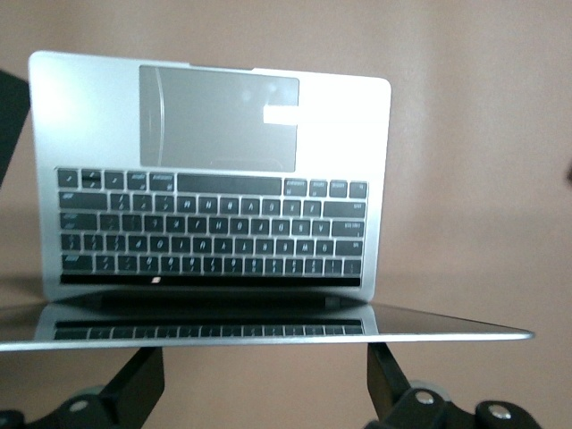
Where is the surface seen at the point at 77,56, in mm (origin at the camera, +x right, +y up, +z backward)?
(-173, 133, -281)

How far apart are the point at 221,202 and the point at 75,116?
14.0 centimetres

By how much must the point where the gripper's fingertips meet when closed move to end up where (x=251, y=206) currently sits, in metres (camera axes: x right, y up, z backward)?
(-0.023, 0.073, -0.150)

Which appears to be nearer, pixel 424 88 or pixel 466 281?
pixel 424 88

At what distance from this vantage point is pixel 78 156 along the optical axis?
292 millimetres

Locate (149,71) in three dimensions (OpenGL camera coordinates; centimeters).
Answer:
(-11.7, 12.4, -28.9)

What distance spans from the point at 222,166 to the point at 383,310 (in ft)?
0.66

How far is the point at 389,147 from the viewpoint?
12.84 inches

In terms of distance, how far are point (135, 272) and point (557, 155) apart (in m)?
0.43

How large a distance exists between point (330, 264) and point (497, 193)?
0.18 meters

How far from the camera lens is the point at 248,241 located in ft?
1.05

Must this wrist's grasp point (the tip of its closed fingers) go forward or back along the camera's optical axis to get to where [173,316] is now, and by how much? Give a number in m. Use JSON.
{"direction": "forward", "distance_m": 0.141}

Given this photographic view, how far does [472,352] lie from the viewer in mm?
370

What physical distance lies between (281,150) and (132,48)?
15.1 centimetres

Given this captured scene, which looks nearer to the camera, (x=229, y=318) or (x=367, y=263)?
(x=229, y=318)

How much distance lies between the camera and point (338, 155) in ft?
1.04

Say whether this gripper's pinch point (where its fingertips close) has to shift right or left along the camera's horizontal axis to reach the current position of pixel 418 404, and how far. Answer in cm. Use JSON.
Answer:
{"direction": "right", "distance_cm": 4.9}

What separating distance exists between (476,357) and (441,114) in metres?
0.26

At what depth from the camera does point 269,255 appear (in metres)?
0.32

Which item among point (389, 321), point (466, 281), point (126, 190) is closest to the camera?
point (389, 321)

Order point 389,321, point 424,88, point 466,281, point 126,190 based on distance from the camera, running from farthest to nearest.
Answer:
point 466,281
point 424,88
point 126,190
point 389,321

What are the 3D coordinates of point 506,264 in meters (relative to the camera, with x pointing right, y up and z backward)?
(0.227, -0.049, -0.358)

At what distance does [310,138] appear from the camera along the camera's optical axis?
312 millimetres

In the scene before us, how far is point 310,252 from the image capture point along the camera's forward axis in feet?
1.08

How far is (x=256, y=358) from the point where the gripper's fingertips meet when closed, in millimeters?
196

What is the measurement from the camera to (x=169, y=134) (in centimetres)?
29.7

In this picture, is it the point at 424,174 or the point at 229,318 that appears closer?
the point at 229,318
